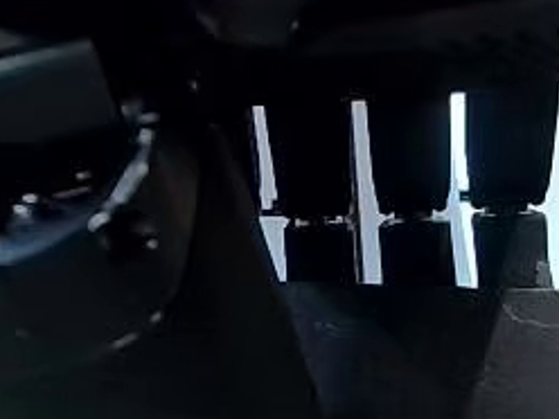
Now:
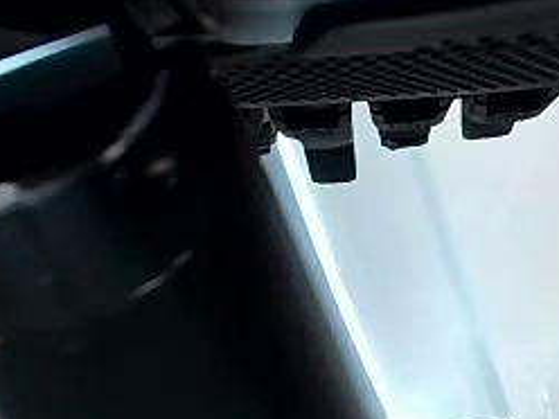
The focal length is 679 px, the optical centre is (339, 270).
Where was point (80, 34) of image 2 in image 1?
on the gripper
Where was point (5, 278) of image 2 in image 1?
on the gripper
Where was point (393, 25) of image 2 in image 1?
on the gripper
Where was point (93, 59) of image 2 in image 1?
on the gripper
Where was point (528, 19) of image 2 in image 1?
on the gripper
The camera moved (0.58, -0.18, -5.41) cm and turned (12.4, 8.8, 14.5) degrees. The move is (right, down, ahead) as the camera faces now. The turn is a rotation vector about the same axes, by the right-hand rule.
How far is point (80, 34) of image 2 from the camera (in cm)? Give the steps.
Match in image 1: it moves with the camera, so can't triangulate
Estimated depth ~ 6.1 cm
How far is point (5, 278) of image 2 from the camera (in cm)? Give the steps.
Match in image 1: it moves with the camera, so can't triangulate
Estimated depth ~ 6.2 cm
